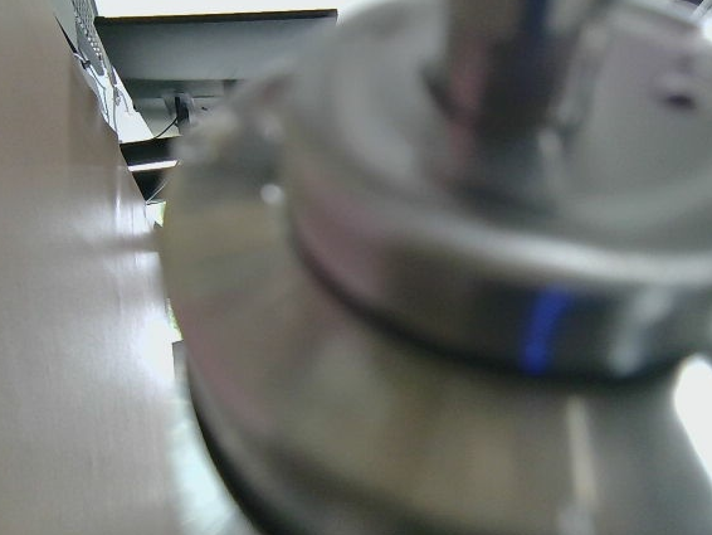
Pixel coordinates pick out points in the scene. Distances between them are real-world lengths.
Q1. distance the spot at x=272, y=126 and the spot at x=108, y=448
A1. Close to 21.0 inches.

Q2. Farther one, the spot at x=38, y=47 or the spot at x=672, y=186?
A2. The spot at x=38, y=47 is further away.

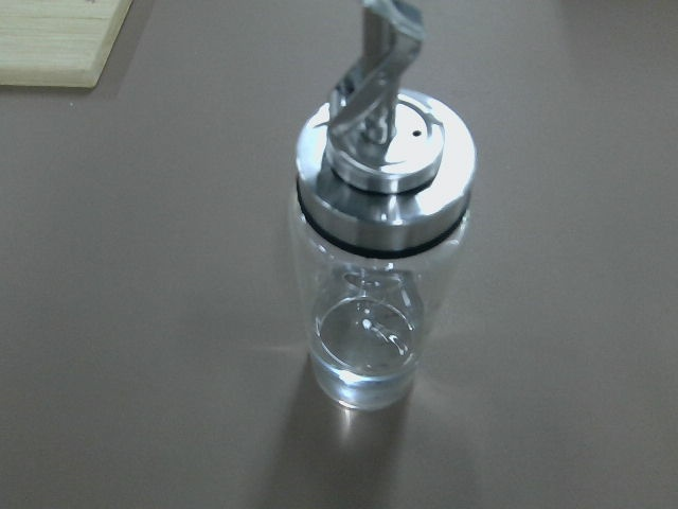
Q3. distance the spot at x=203, y=199 and the spot at x=452, y=267
A3. Close to 6.7 inches.

Q4. Farther one, the spot at x=647, y=316 or the spot at x=573, y=146?
A4. The spot at x=573, y=146 is further away.

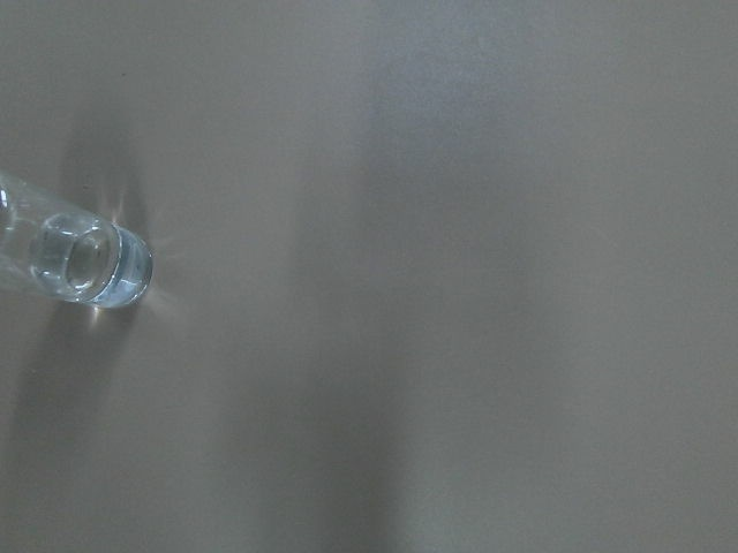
Q5. distance the spot at x=293, y=50 and the spot at x=620, y=103
A5. Close to 10.0 inches.

Q6. Farther one, the spot at x=12, y=221 or the spot at x=477, y=92?
A6. The spot at x=477, y=92 is further away.

